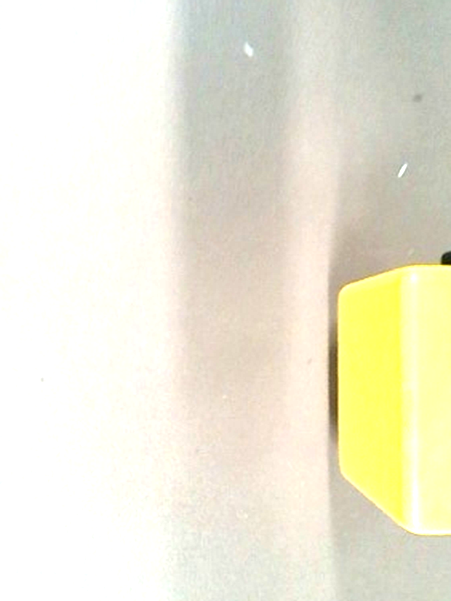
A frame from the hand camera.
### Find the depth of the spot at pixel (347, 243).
about 175 mm

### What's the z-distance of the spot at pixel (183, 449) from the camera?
about 162 mm

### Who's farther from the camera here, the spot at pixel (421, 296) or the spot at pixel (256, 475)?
the spot at pixel (256, 475)

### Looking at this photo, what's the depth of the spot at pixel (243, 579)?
about 163 mm

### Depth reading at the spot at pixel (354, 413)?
about 154 mm

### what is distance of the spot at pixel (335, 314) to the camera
about 173 mm

